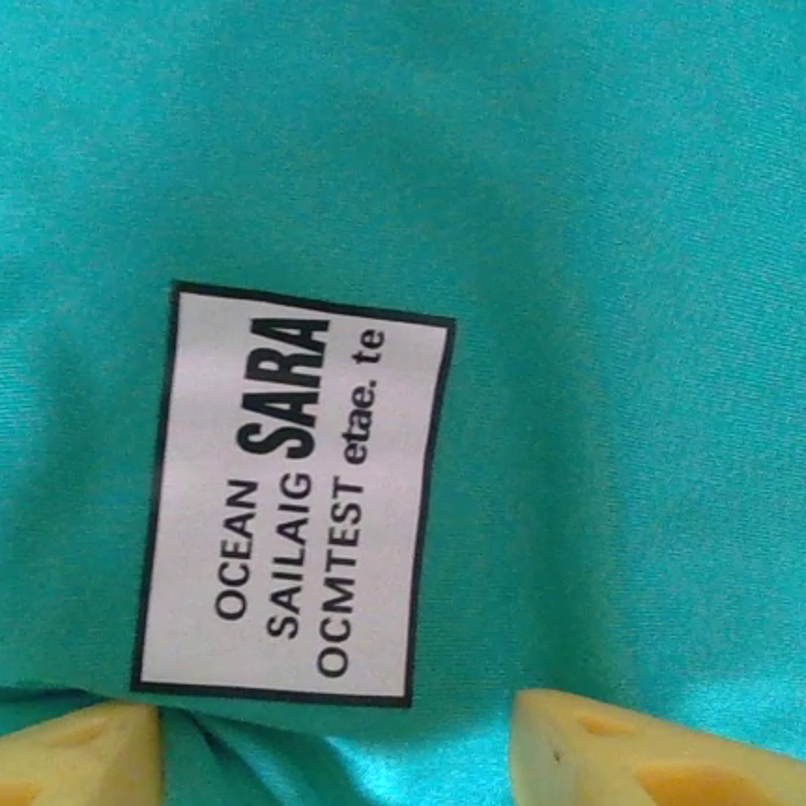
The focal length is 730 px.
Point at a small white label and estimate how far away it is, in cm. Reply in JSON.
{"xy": [302, 403], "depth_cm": 9.0}
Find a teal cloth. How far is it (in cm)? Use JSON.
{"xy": [655, 204], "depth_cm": 9.2}
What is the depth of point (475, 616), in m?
0.097
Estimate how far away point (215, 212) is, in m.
0.086
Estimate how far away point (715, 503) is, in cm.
9.9
